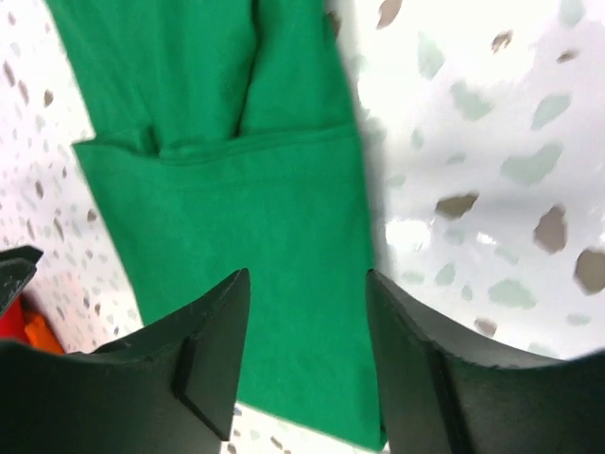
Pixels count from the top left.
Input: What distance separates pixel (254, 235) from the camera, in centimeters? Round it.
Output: Approximately 23 cm.
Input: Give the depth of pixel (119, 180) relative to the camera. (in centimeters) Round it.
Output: Approximately 27 cm.
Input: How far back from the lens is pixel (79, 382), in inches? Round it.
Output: Approximately 2 in.
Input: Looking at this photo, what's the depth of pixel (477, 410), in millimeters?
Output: Approximately 55 mm.
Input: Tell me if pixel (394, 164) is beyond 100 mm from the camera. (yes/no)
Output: Yes.
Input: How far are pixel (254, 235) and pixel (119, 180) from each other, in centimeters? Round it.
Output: Approximately 12 cm.
